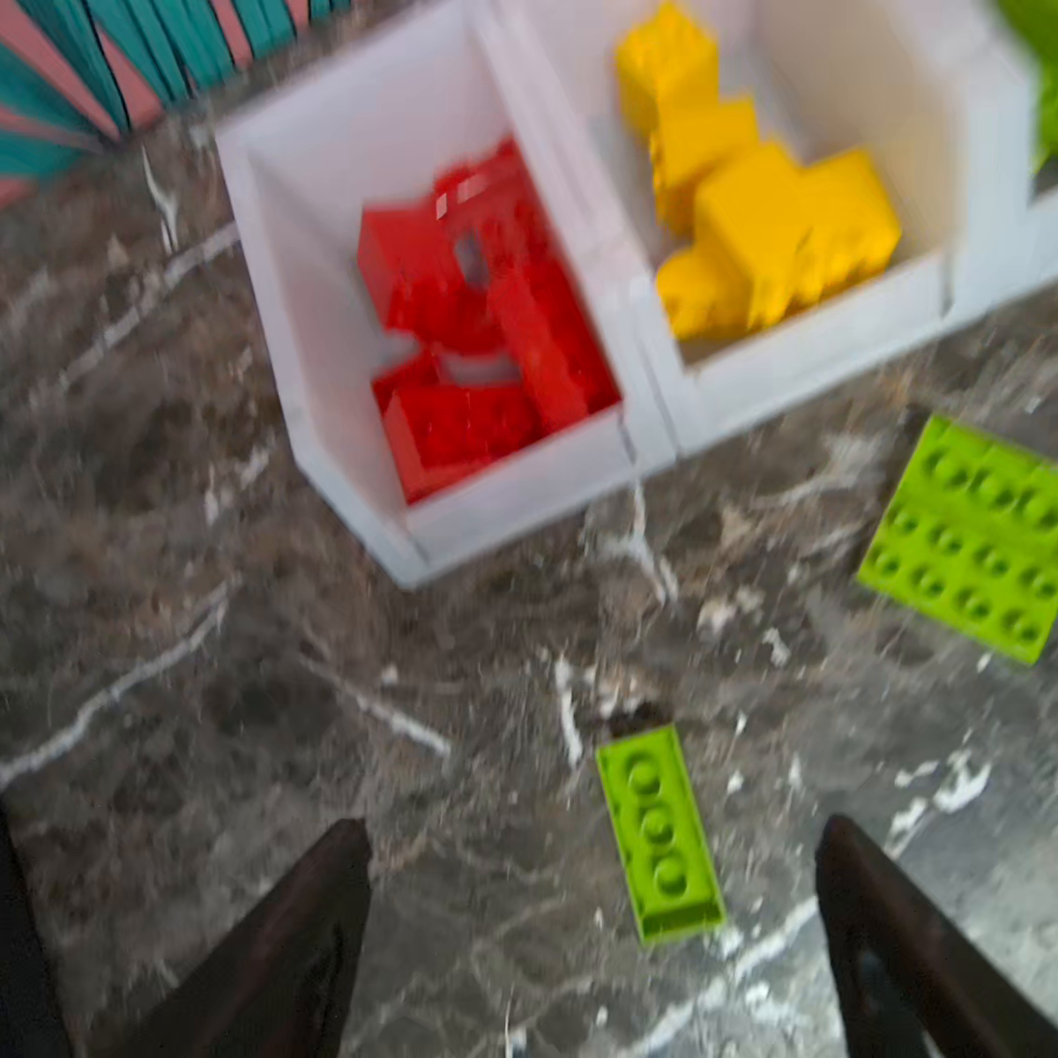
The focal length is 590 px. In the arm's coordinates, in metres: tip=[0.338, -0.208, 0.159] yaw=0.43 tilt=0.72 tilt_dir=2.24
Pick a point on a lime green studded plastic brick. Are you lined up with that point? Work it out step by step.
Lime green studded plastic brick: at (646, 787)
Going straight down, the gripper lands at: (652, 742)
Error right in the picture ≈ -0.003 m
Error up in the picture ≈ -0.015 m
Picture right, in the arm's axes = (cos(yaw), sin(yaw)) = (cos(0.43), sin(0.43)) = (0.909, 0.417)
Picture up, in the arm's axes = (-sin(yaw), cos(yaw)) = (-0.417, 0.909)
Move = error right × picture right + error up × picture up = -0.003 × (0.909, 0.417) + (-0.015) × (-0.417, 0.909) = (0.004, -0.015) m
New position = tip + move = (0.338, -0.208) + (0.004, -0.015) = (0.342, -0.223) m
Distance to move = √(0.004² + (-0.015)²) = 0.016 m
Lined up (within 0.02 m)? 0.016 < 0.02, so yes
